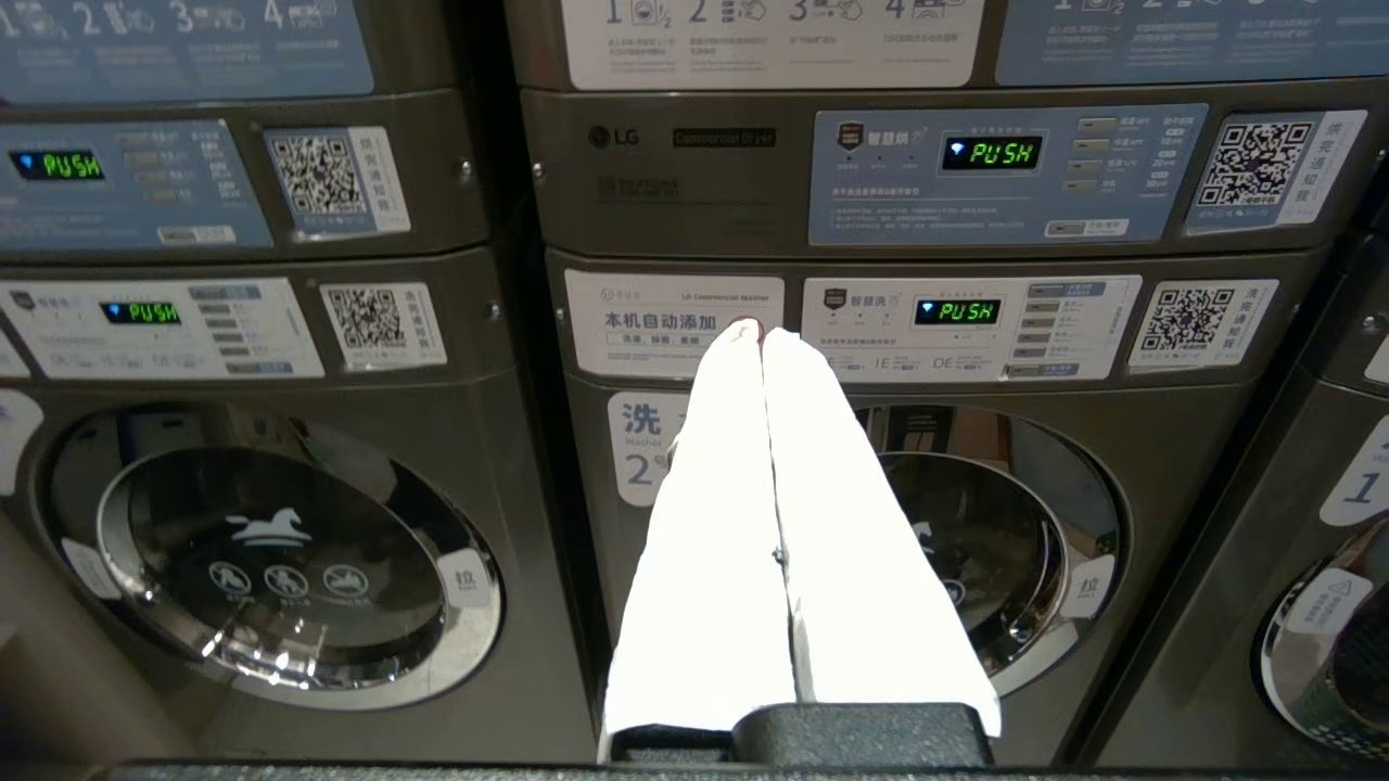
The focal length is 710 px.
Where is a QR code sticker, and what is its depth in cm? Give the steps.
Position in the image: (1261, 148)
Edges: (1256, 123), (1256, 205)
Span in pixels = 205 − 123 = 82 px
Actual span ≈ 6.4 cm
Depth = focal length × actual span / span in pixels = 710 × 6.4 / 82 = 55.4 cm
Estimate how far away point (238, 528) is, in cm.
85.5
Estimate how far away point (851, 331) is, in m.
0.625
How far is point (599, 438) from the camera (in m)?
0.736
